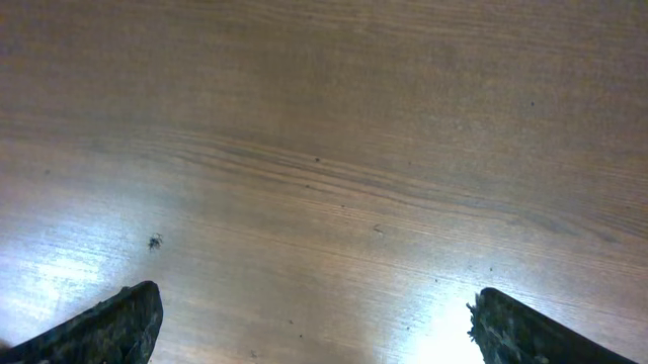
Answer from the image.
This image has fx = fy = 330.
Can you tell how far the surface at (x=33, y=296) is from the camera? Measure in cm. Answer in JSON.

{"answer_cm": 44.3}

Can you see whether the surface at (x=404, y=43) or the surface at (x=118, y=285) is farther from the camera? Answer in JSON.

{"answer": "surface at (x=118, y=285)"}

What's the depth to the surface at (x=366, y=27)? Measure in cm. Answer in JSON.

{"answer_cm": 34.0}

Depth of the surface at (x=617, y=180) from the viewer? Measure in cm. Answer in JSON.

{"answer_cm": 32.1}

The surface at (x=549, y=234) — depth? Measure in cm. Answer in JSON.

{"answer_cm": 33.6}

